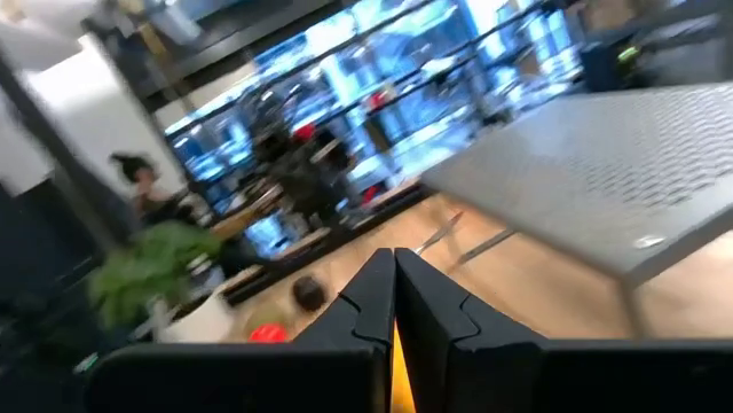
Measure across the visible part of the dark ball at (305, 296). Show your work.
Actual size ≈ 4.5 cm
Edges: (298, 304), (319, 283)
Apparent size = √((319 - 298)² + (304 - 283)²) = 30 px
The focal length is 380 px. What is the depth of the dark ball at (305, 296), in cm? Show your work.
Depth = focal length × actual size / apparent size = 380 × 4.5 / 30 = 57.0 cm
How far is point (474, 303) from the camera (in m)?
0.071
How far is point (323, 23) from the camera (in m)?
3.472
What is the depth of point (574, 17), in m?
3.377
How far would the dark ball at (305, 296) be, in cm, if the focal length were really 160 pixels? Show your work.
Depth = focal length × actual size / apparent size = 160 × 4.5 / 30 = 24.0 cm
